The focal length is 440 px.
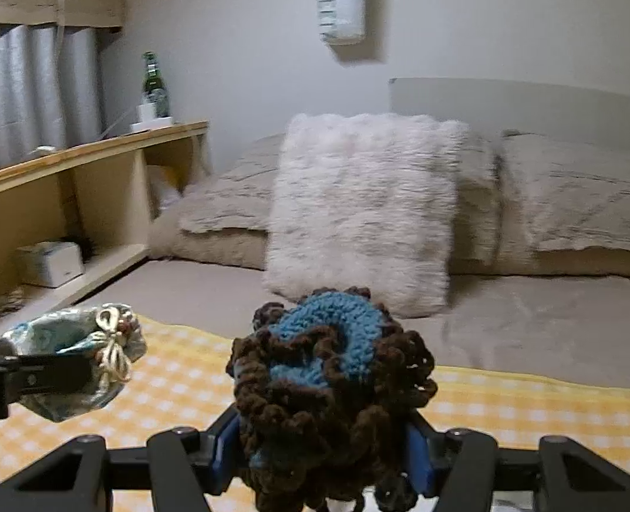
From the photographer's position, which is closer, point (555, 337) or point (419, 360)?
point (419, 360)

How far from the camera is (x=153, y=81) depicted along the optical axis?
48.41 inches

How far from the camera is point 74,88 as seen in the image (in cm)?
111.8

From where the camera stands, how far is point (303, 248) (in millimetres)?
792

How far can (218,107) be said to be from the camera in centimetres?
127.4

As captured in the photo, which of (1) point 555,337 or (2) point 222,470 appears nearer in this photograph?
(2) point 222,470

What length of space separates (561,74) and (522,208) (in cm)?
48.3

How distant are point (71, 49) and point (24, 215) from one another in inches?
21.75

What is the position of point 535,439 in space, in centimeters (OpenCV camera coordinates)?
(24.6, 19.8, 41.0)

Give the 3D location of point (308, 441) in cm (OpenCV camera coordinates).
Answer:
(-0.2, 4.5, 9.9)

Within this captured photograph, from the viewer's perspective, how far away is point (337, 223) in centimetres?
76.0

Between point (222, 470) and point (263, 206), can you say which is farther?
point (263, 206)

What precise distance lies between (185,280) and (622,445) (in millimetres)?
848

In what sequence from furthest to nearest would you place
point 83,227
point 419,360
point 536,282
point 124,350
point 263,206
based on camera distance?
point 83,227 > point 263,206 > point 536,282 > point 124,350 > point 419,360

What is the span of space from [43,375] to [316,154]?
70.7 cm

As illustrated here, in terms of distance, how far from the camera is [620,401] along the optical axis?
0.435m

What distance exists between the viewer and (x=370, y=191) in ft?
2.442

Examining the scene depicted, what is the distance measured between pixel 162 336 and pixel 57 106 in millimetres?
806

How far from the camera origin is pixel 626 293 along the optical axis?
69.5 cm

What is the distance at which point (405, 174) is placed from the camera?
73.2 centimetres

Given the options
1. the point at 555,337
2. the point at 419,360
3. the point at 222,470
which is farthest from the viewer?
the point at 555,337

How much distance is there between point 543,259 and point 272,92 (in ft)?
2.839

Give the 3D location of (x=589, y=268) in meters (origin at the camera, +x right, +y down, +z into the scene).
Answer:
(0.561, 0.011, 0.772)
